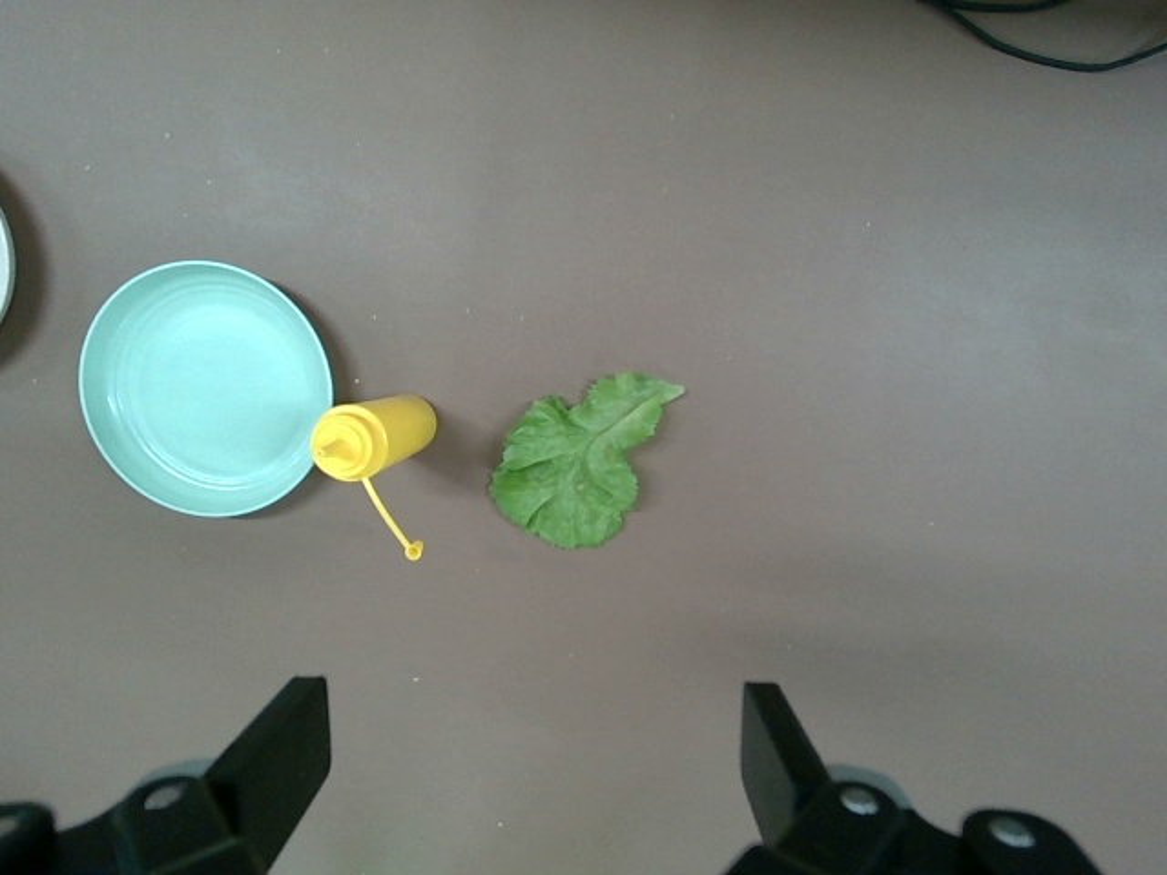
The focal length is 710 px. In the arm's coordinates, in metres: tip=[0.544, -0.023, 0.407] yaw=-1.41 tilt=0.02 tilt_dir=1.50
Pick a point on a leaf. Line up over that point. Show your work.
Leaf: pixel (566, 482)
Spot straight below the gripper: (581, 461)
Gap right in the picture ≈ -0.013 m
Gap up in the picture ≈ -0.016 m
Picture right, in the arm's axes = (cos(yaw), sin(yaw)) = (cos(-1.41), sin(-1.41)) = (0.160, -0.987)
Picture up, in the arm's axes = (-sin(yaw), cos(yaw)) = (0.987, 0.160)
Move = gap right × picture right + gap up × picture up = -0.013 × (0.160, -0.987) + (-0.016) × (0.987, 0.160) = (-0.018, 0.010) m
Goal = tip + move = (0.544, -0.023) + (-0.018, 0.010) = (0.526, -0.013) m
Distance to move = √((-0.018)² + 0.010²) = 0.021 m
Lined up before moving (within 0.02 m)? 0.021 ≥ 0.02, so no
